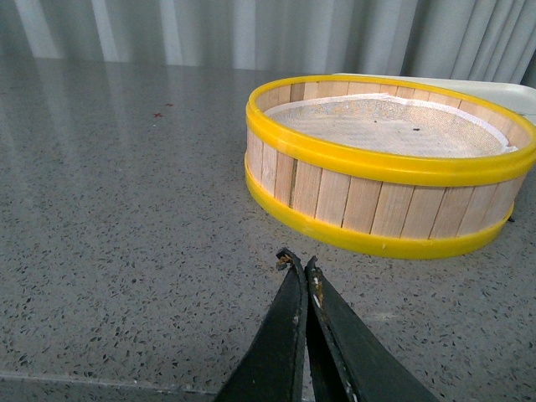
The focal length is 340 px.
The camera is fourteen centimetres above the table.
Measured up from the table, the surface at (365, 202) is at four centimetres.
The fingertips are six centimetres off the table.
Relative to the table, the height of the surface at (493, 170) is six centimetres.
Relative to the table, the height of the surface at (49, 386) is zero centimetres.
